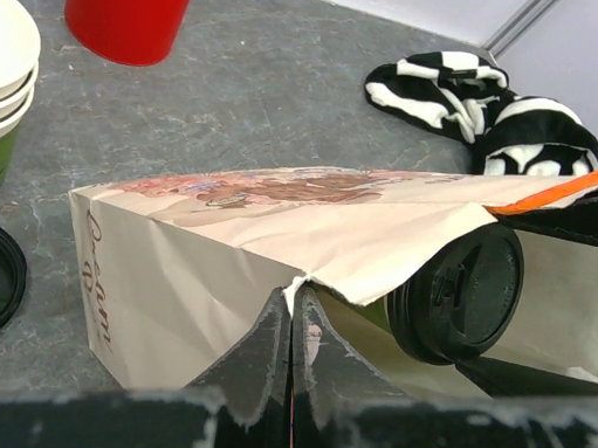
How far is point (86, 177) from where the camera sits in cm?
41.3

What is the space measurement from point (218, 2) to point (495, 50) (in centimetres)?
58.8

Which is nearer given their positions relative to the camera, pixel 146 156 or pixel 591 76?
pixel 146 156

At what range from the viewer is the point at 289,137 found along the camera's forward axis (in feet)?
1.82

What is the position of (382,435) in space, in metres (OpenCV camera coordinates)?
(0.005, 0.013, 0.031)

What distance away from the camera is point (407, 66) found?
0.67 meters

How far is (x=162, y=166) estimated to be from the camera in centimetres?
45.4

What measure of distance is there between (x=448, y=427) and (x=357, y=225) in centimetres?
11.7

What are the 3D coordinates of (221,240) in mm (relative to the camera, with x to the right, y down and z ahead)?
(-24, 5, 161)

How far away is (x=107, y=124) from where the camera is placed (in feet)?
1.47

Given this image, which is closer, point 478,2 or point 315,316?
point 315,316

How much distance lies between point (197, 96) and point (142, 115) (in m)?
0.07

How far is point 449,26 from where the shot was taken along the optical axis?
90.2cm

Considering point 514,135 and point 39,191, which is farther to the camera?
point 514,135

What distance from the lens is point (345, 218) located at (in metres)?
0.15

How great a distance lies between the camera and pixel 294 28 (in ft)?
2.18

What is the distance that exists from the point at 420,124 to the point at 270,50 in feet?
0.74

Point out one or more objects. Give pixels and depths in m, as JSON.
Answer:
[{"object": "cream paper bag", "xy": [194, 271], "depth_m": 0.175}]
